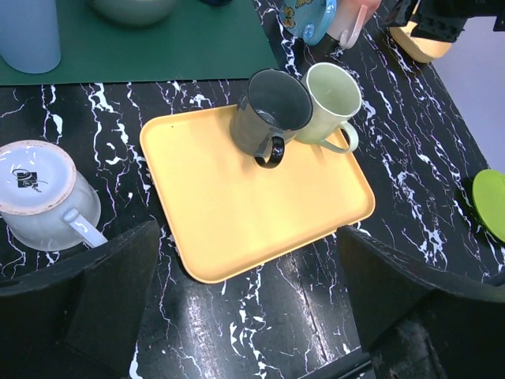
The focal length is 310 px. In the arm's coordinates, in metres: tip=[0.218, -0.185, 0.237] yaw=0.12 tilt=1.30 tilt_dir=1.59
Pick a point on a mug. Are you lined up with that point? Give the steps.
Mug: pixel (50, 205)
Going straight down, the gripper lands at: (180, 285)
Gap right in the picture ≈ -0.122 m
Gap up in the picture ≈ 0.045 m
Picture right, in the arm's axes = (cos(yaw), sin(yaw)) = (cos(0.12), sin(0.12)) = (0.993, 0.120)
Picture up, in the arm's axes = (-sin(yaw), cos(yaw)) = (-0.120, 0.993)
Move = gap right × picture right + gap up × picture up = -0.122 × (0.993, 0.120) + 0.045 × (-0.120, 0.993) = (-0.127, 0.030) m
Goal = tip + move = (0.218, -0.185) + (-0.127, 0.030) = (0.091, -0.155) m
Distance to move = √((-0.127)² + 0.030²) = 0.130 m
Lined up (within 0.02 m)? 0.130 ≥ 0.02, so no
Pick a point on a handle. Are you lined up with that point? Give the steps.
Handle: pixel (93, 238)
Going straight down, the gripper lands at: (180, 285)
Gap right in the picture ≈ -0.092 m
Gap up in the picture ≈ 0.032 m
Picture right, in the arm's axes = (cos(yaw), sin(yaw)) = (cos(0.12), sin(0.12)) = (0.993, 0.120)
Picture up, in the arm's axes = (-sin(yaw), cos(yaw)) = (-0.120, 0.993)
Move = gap right × picture right + gap up × picture up = -0.092 × (0.993, 0.120) + 0.032 × (-0.120, 0.993) = (-0.095, 0.021) m
Goal = tip + move = (0.218, -0.185) + (-0.095, 0.021) = (0.123, -0.164) m
Distance to move = √((-0.095)² + 0.021²) = 0.097 m
Lined up (within 0.02 m)? 0.097 ≥ 0.02, so no
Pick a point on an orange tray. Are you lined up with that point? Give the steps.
Orange tray: pixel (237, 215)
Going straight down, the gripper lands at: (180, 285)
Gap right in the picture ≈ 0.062 m
Gap up in the picture ≈ 0.090 m
Picture right, in the arm's axes = (cos(yaw), sin(yaw)) = (cos(0.12), sin(0.12)) = (0.993, 0.120)
Picture up, in the arm's axes = (-sin(yaw), cos(yaw)) = (-0.120, 0.993)
Move = gap right × picture right + gap up × picture up = 0.062 × (0.993, 0.120) + 0.090 × (-0.120, 0.993) = (0.051, 0.097) m
Goal = tip + move = (0.218, -0.185) + (0.051, 0.097) = (0.269, -0.088) m
Distance to move = √(0.051² + 0.097²) = 0.110 m
Lined up (within 0.02 m)? 0.110 ≥ 0.02, so no
